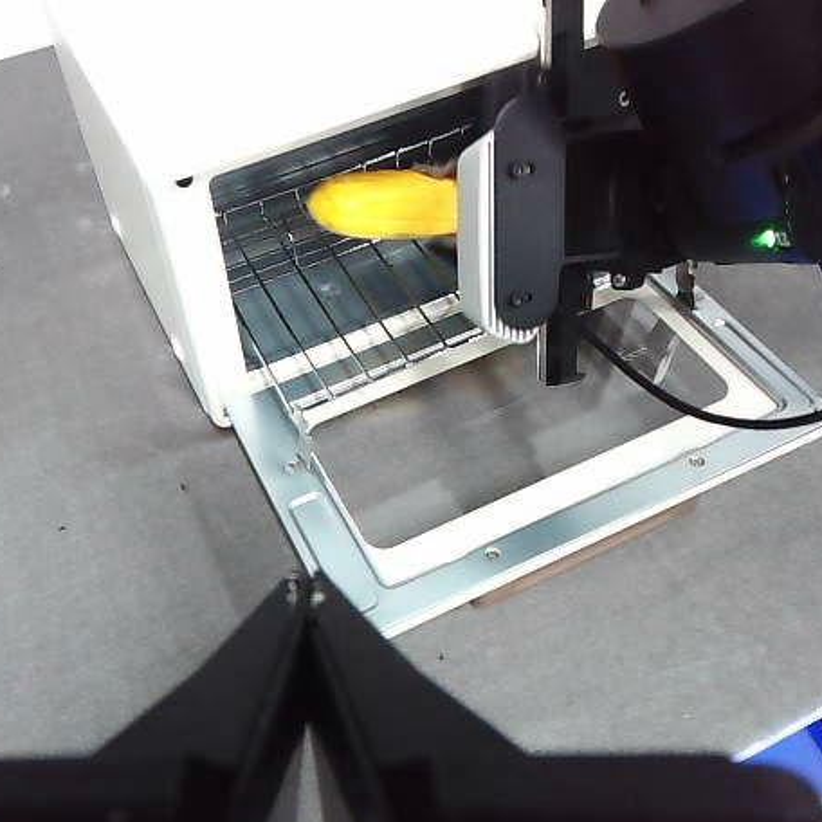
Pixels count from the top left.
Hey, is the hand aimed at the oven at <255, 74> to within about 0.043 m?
no
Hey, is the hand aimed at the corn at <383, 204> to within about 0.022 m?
no
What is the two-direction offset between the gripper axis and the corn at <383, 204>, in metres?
right by 0.037 m; up by 0.035 m
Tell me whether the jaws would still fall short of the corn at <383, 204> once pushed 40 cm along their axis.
no
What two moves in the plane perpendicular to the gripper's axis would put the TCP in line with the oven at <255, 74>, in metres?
left by 0.023 m; up by 0.092 m
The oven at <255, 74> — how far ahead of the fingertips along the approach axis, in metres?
around 0.288 m
